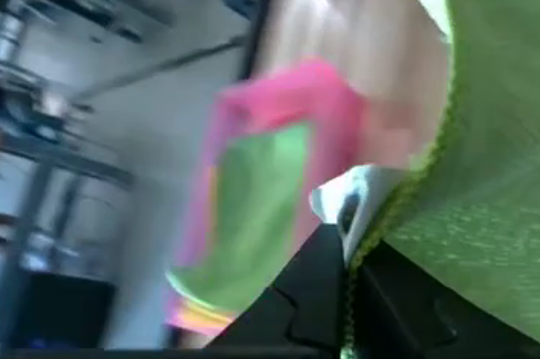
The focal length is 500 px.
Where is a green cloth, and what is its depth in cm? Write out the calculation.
Location: (257, 187)
Edges: (209, 309), (292, 124)
Apparent size = sqrt((292 - 209)^2 + (309 - 124)^2) = 203 px
Physical size ≈ 19.6 cm
Depth = focal length * physical size / apparent size = 500 * 19.6 / 203 = 48.3 cm
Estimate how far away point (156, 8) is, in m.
3.571
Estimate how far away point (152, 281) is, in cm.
251.4
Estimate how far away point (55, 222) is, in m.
2.978
